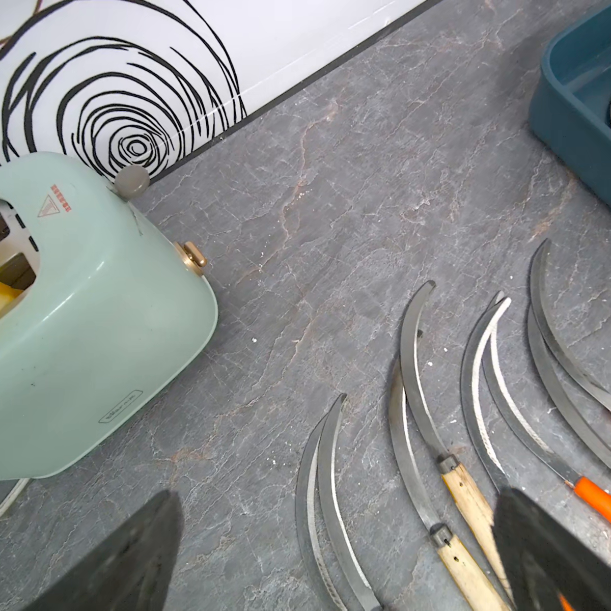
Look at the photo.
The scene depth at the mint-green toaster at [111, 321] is 23.1 cm.
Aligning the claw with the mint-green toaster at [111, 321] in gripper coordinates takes 15.2 cm left and 2.4 cm down.
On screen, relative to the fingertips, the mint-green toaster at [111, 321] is higher.
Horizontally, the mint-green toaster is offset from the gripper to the left.
